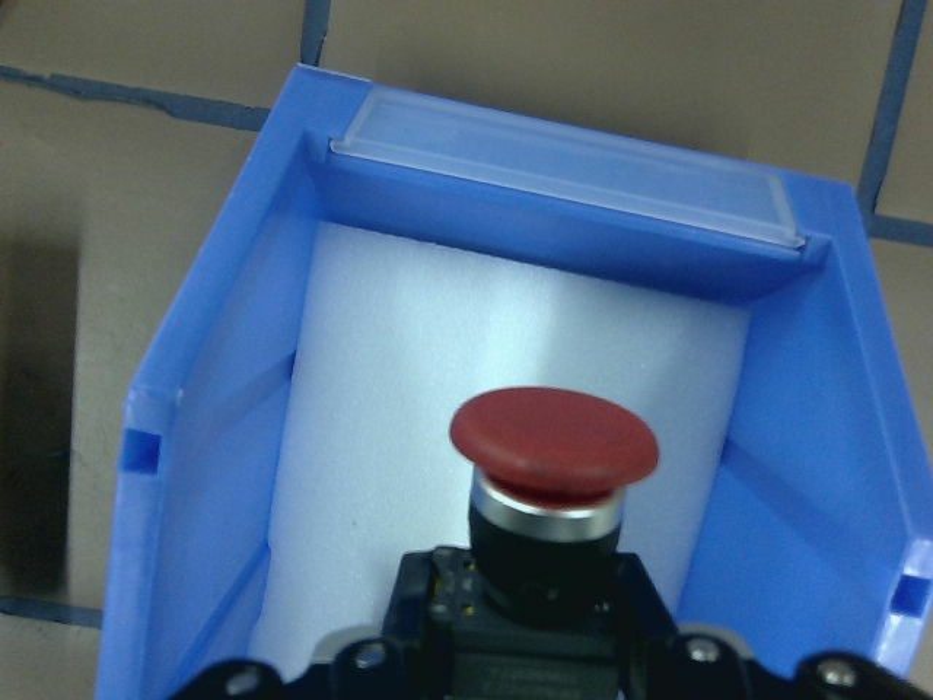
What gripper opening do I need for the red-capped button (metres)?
roughly 0.041 metres
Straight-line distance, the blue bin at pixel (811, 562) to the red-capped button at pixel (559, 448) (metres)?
roughly 0.124 metres
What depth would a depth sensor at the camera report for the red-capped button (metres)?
roughly 0.131 metres
